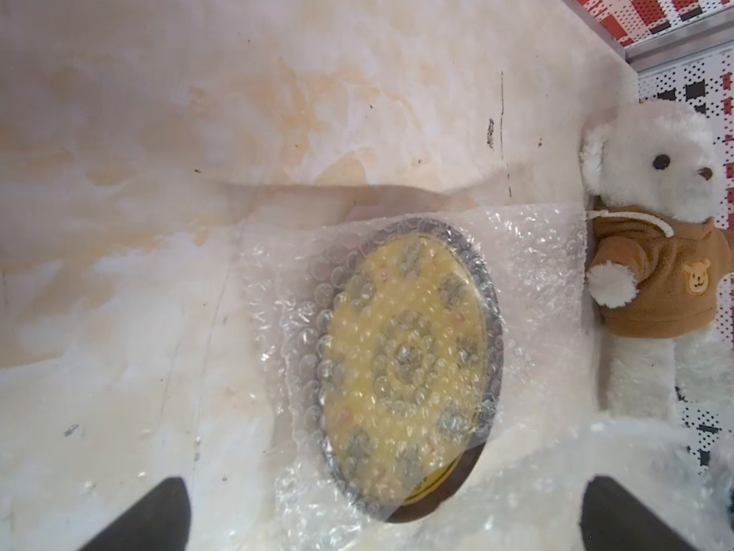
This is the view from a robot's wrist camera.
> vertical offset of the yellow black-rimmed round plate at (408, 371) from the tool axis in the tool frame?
down: 6.9 centimeters
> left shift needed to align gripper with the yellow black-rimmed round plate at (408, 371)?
no
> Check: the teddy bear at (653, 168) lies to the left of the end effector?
no
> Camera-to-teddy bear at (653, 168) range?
38.3 centimeters
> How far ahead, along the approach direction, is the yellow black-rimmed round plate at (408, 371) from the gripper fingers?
12.6 centimeters
